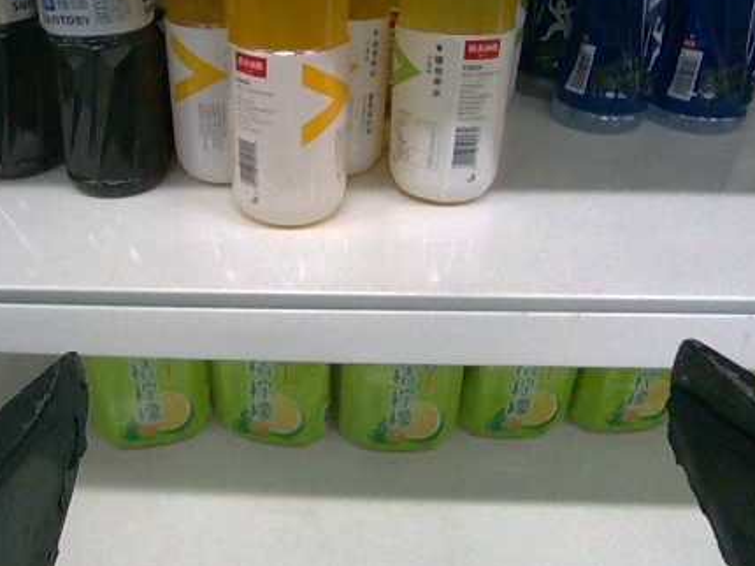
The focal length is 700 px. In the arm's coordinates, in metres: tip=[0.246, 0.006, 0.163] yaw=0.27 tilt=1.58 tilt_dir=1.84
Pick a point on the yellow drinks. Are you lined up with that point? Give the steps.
Yellow drinks: pixel (288, 39)
Spot straight below the gripper: below the picture
Error right in the picture ≈ -0.023 m
Error up in the picture ≈ 0.258 m
Picture right, in the arm's axes = (cos(yaw), sin(yaw)) = (cos(0.27), sin(0.27)) = (0.964, 0.267)
Picture up, in the arm's axes = (-sin(yaw), cos(yaw)) = (-0.267, 0.964)
Move = error right × picture right + error up × picture up = -0.023 × (0.964, 0.267) + 0.258 × (-0.267, 0.964) = (-0.091, 0.243) m
New position = tip + move = (0.246, 0.006) + (-0.091, 0.243) = (0.155, 0.249) m
Distance to move = √((-0.091)² + 0.243²) = 0.259 m
Lined up (within 0.02 m)? 0.259 ≥ 0.02, so no
